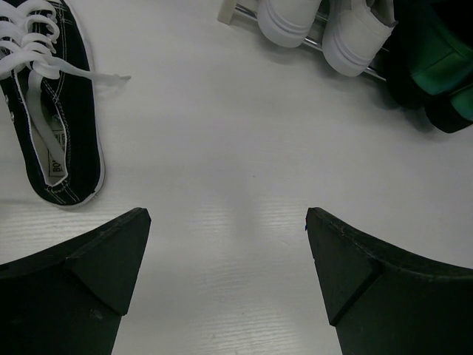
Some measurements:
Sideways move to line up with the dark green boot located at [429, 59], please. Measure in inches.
Right: 10.1 inches.
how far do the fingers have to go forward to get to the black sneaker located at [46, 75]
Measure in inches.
4.8 inches.
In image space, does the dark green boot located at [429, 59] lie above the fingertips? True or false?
True.
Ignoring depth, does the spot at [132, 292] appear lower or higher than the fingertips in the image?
Lower.
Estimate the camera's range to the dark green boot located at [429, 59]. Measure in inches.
14.7 inches.
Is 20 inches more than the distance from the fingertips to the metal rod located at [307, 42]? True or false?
True.
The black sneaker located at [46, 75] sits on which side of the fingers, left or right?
Left.
